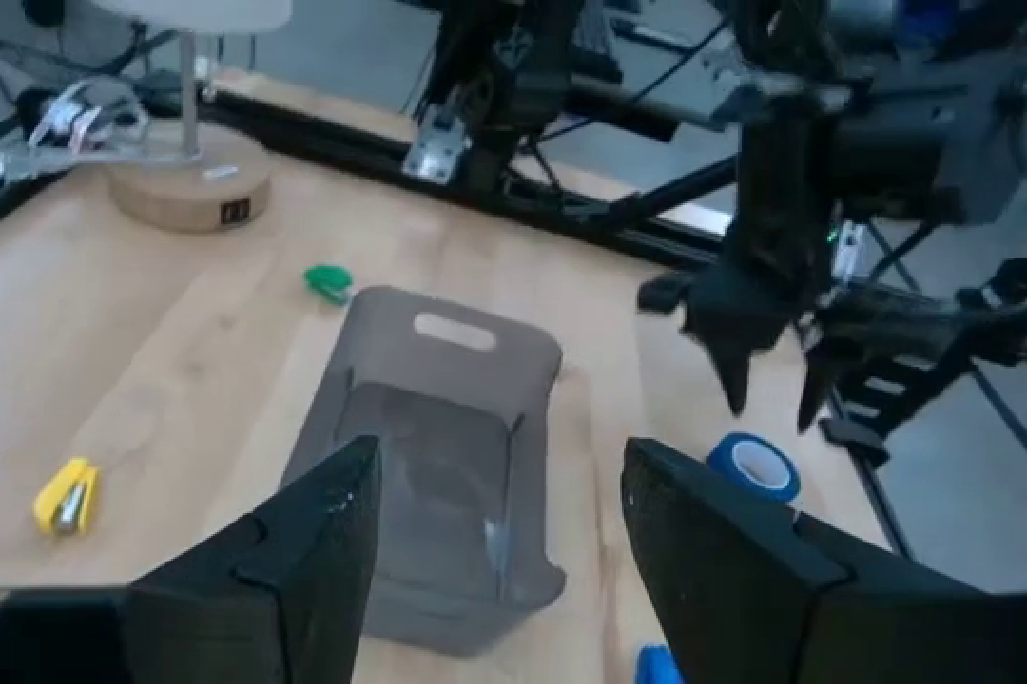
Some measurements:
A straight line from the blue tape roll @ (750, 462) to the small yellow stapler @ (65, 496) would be 0.442 metres long.
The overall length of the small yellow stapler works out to 0.038 metres.
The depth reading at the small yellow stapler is 0.320 metres.
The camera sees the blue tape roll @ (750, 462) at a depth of 0.448 metres.
